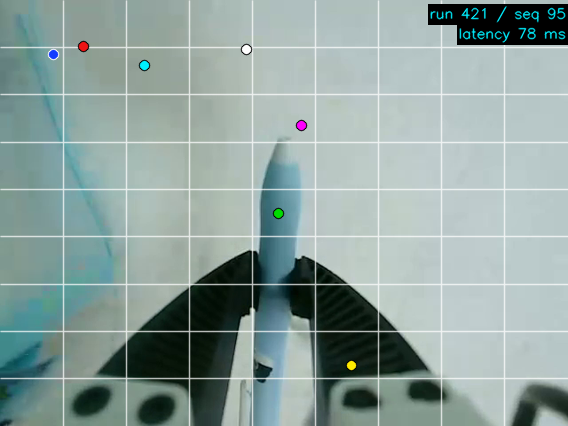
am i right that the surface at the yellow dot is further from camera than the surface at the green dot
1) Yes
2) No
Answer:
2)
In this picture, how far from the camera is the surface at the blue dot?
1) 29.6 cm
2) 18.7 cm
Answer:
2)
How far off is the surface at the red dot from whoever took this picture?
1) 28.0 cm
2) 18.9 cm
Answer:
2)
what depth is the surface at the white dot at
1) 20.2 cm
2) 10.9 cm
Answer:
1)
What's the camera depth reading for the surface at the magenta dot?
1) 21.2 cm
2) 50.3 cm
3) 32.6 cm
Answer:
1)
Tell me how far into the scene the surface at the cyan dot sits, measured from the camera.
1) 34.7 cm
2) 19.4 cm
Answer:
2)
